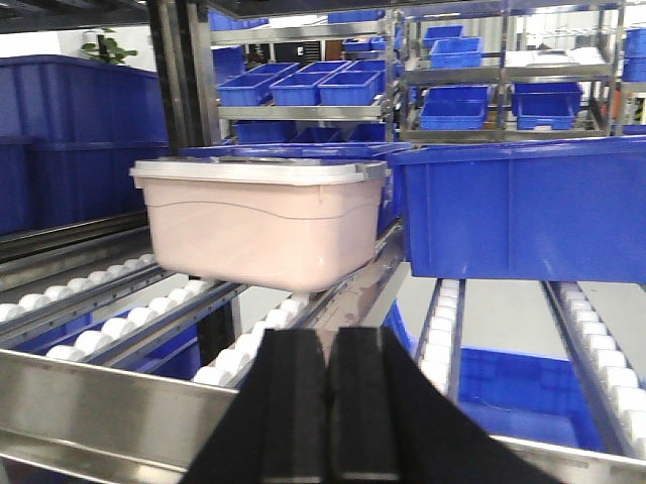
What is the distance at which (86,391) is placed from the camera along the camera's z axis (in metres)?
0.382

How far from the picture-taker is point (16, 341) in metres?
0.524

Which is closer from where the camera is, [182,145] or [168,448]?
[168,448]

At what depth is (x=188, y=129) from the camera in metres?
0.930

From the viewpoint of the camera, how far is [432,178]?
2.168 feet

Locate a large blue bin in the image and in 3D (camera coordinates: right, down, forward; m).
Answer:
[525,207], at (0.257, -0.023, 0.633)

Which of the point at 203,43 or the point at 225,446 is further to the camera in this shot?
the point at 203,43

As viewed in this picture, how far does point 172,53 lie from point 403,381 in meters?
0.921

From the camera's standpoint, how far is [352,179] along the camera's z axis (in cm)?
56.3

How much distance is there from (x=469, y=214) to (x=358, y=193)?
0.159 m

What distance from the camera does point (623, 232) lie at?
611 mm

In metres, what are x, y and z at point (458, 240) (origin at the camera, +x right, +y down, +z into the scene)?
(0.184, 0.020, 0.670)

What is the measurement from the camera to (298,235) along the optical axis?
568mm

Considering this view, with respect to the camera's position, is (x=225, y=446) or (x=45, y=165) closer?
(x=225, y=446)

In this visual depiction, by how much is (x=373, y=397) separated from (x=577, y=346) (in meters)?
0.493

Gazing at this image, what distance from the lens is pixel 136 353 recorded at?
0.501m

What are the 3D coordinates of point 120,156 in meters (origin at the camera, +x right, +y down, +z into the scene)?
(-0.373, -0.128, 0.930)

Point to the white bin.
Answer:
[257,223]

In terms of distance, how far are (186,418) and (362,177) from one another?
329 mm
